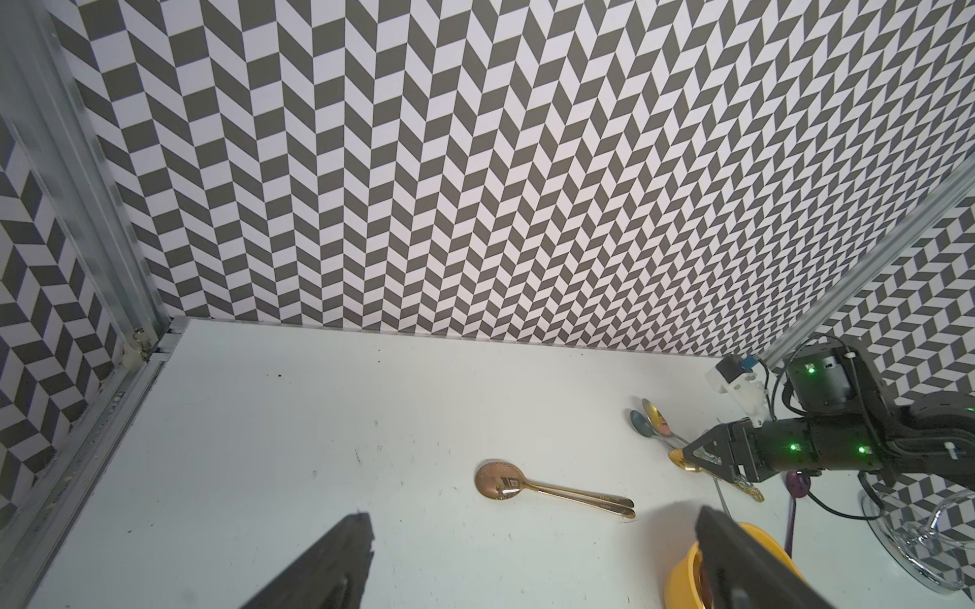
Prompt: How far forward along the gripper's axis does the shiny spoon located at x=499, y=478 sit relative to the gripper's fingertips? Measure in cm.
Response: 22.1cm more.

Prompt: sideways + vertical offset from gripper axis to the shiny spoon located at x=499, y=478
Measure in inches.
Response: Go 0.5in left and 10.0in down.

